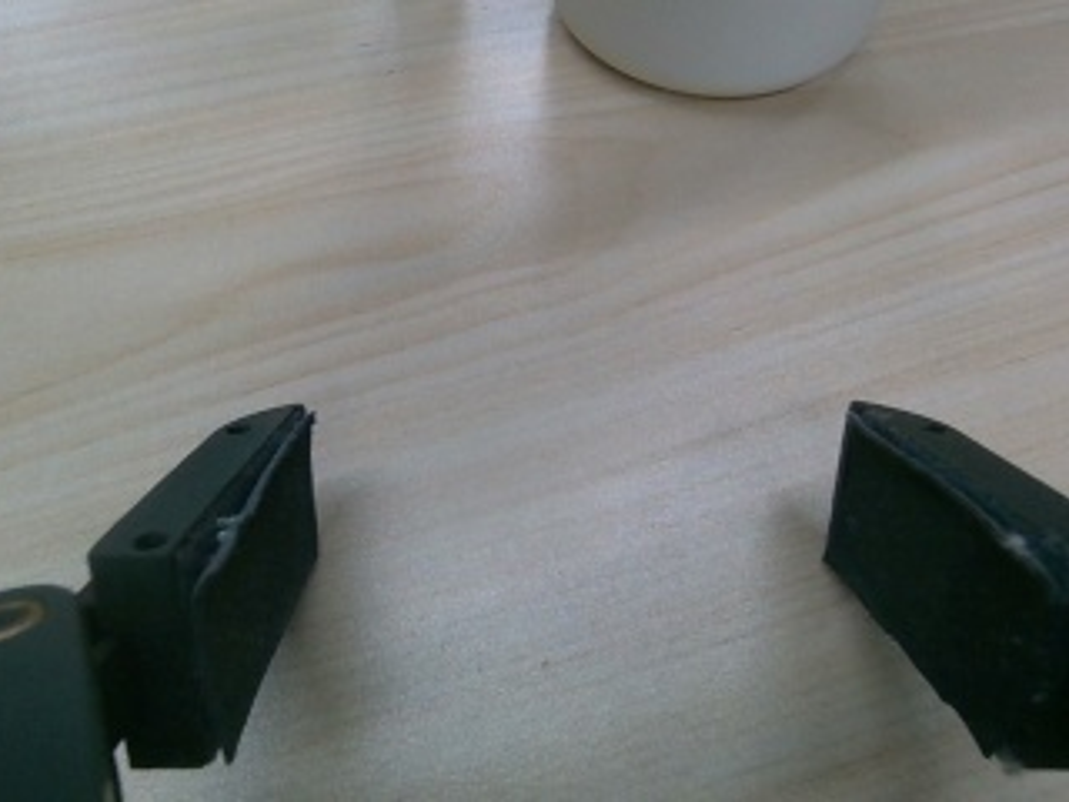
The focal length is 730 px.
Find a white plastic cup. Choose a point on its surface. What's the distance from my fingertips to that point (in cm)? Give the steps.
Where the fingertips would meet: pixel (567, 442), depth ≈ 11.2 cm
White plastic cup: pixel (723, 48), depth ≈ 13.6 cm
Ahead = object depth - fingertip depth = 13.6 - 11.2 = 2.4 cm
Right of the fingertips ≈ 3.2 cm
Down from the fingertips ≈ -7.3 cm
Total distance = √(ahead² + right² + down²) = √(2.4² + 3.2² + (-7.3)²) = 8.3 cm
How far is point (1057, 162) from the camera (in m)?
0.142
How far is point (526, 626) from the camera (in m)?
0.100
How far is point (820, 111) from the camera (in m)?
0.148
